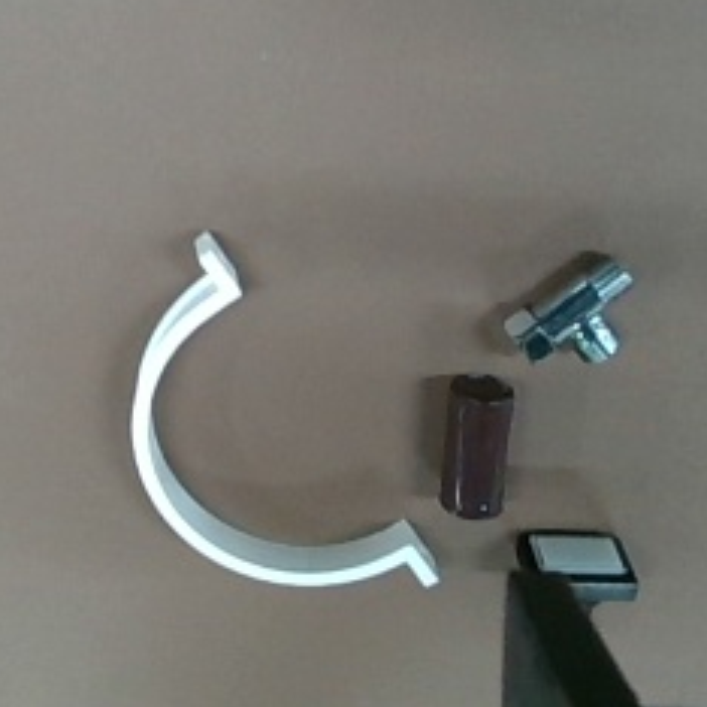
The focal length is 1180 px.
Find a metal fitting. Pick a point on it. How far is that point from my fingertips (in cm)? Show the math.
Where the fingertips would meet: at (159, 636), depth ≈ 16.4 cm
Metal fitting: at (563, 324), depth ≈ 52.1 cm
Ahead = object depth − fingertip depth = 52.1 − 16.4 = 35.7 cm
Right of the fingertips ≈ 15.7 cm
Down from the fingertips ≈ -0.4 cm
Total distance = √(ahead² + right² + down²) = √(35.7² + 15.7² + (-0.4)²) = 39.0 cm
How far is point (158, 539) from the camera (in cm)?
56.9
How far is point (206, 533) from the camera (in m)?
0.551
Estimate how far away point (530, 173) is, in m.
0.522
